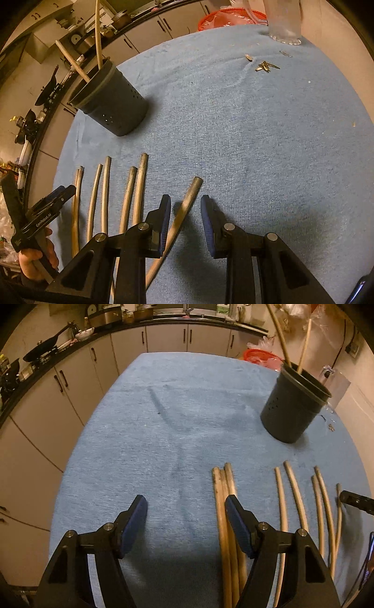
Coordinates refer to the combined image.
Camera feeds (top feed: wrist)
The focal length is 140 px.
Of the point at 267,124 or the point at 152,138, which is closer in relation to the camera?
the point at 267,124

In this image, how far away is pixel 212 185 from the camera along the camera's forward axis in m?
0.130

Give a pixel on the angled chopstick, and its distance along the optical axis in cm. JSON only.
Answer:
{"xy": [184, 206], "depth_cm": 12.9}

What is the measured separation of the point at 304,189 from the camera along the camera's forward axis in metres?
0.094

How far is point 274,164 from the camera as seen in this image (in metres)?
0.113

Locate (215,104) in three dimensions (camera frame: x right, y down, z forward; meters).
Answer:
(0.037, -0.069, 0.160)

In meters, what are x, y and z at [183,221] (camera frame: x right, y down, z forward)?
(0.000, 0.057, 0.127)

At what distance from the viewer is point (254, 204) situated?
0.109m

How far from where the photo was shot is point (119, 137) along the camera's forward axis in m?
0.207

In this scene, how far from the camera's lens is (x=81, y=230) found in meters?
0.177

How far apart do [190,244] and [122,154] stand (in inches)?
5.74

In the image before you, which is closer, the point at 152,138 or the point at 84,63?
the point at 152,138

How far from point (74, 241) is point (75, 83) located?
1235mm

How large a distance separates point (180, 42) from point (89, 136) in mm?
314

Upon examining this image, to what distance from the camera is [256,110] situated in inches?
5.41

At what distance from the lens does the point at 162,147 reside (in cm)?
16.6

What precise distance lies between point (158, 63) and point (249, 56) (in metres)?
0.191
